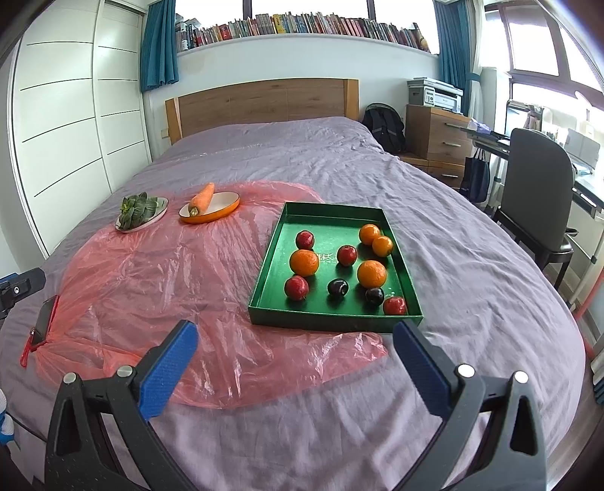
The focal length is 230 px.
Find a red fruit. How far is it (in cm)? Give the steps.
Location: (296, 287)
Endpoints: (296, 275), (296, 300)
Size in pixels = 300 - 275 = 25 px
Actual size ≈ 3.4 cm
Distance from the camera = focal length × actual size / size in pixels = 230 × 3.4 / 25 = 31.3 cm
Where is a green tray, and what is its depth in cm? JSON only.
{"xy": [334, 226], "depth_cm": 48.3}
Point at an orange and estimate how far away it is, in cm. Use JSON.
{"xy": [372, 271], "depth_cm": 31.9}
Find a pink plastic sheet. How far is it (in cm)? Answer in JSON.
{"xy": [127, 287], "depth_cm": 34.9}
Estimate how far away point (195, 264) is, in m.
0.38
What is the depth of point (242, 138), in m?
1.31
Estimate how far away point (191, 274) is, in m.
0.36
